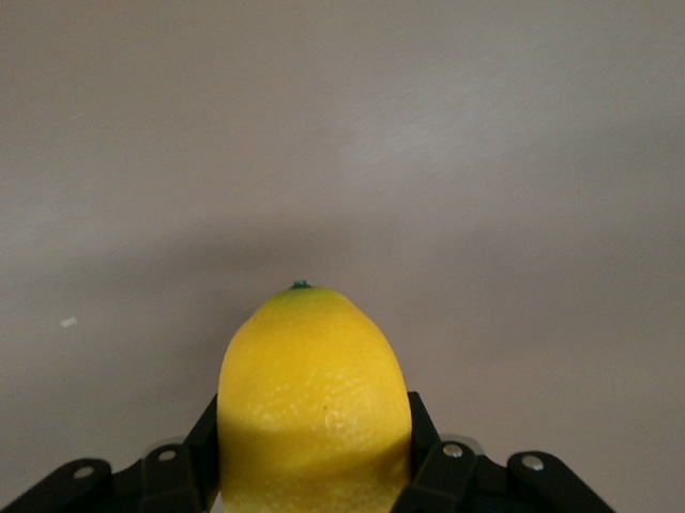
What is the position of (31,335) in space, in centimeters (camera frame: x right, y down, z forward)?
(-20.9, 5.1, 27.4)

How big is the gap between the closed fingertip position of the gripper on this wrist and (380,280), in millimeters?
124

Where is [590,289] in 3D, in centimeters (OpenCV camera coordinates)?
(16.7, 2.1, 28.0)

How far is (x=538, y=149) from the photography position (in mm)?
264

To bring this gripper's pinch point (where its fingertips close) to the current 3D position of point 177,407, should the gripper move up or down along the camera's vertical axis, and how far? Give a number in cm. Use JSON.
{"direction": "down", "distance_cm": 4.4}

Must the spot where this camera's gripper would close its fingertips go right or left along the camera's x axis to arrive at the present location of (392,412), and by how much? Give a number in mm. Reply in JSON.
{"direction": "right", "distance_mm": 25}

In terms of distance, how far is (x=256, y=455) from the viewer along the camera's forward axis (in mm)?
114

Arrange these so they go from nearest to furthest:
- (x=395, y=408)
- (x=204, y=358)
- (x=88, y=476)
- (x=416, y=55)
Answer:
(x=88, y=476) < (x=395, y=408) < (x=416, y=55) < (x=204, y=358)

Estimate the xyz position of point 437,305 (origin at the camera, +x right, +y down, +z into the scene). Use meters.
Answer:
(0.062, 0.032, 0.278)

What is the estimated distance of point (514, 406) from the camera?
29.2 centimetres

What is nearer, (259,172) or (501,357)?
(259,172)

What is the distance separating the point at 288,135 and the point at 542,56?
165 millimetres

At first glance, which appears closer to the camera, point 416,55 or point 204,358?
point 416,55

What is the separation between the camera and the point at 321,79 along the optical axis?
254 millimetres

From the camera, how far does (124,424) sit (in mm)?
286

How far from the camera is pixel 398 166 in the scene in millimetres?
263

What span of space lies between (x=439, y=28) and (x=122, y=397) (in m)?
0.318

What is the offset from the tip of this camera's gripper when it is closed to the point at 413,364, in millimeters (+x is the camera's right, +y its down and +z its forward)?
(58, 14, 121)

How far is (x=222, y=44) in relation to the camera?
249mm

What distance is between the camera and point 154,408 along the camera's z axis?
0.284 metres

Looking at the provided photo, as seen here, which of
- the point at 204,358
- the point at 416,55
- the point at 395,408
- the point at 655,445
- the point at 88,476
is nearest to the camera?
the point at 88,476

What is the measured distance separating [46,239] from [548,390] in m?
0.353

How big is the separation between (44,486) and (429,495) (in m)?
0.091

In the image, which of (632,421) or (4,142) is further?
(632,421)

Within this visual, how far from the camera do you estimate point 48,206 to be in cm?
26.1

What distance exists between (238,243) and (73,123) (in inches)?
4.89

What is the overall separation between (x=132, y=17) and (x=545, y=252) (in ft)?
0.977
